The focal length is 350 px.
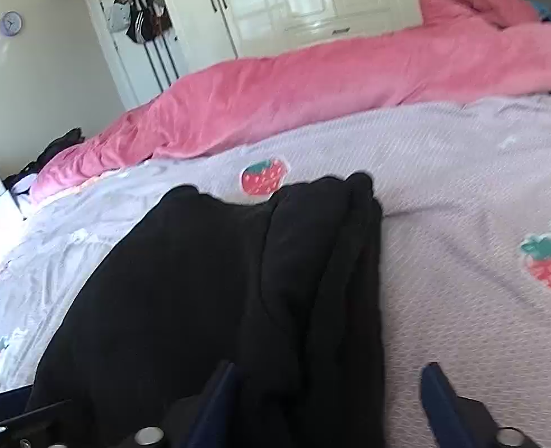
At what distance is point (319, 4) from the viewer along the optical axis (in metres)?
2.21

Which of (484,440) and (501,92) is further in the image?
(501,92)

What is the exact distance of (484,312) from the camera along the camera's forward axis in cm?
15.6

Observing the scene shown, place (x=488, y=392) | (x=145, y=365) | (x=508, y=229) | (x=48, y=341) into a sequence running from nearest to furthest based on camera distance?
(x=488, y=392) → (x=145, y=365) → (x=508, y=229) → (x=48, y=341)

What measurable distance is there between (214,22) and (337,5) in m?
0.93

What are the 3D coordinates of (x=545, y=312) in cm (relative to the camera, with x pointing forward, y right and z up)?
(13.8, 14.4, -4.2)

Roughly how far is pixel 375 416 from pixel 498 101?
0.47m

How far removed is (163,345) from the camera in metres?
0.15

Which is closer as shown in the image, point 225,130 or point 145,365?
point 145,365

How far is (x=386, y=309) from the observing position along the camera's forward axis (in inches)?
7.25

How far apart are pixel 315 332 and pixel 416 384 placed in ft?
0.18

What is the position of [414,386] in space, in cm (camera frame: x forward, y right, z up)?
(13.4, 6.2, -7.3)

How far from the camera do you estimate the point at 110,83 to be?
121.69 inches

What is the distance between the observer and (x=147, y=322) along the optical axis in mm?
165

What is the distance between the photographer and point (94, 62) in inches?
111.39

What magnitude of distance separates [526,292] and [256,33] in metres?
2.72

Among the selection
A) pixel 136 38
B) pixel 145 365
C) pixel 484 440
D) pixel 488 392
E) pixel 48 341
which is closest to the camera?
pixel 484 440

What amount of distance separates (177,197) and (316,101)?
9.90 inches

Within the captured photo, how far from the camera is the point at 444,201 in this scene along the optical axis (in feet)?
0.81

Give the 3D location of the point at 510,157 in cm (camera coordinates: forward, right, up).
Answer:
(28.0, 22.8, 7.7)

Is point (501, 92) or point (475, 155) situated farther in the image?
point (501, 92)

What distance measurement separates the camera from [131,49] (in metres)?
2.98

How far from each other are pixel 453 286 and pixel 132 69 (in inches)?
147.42
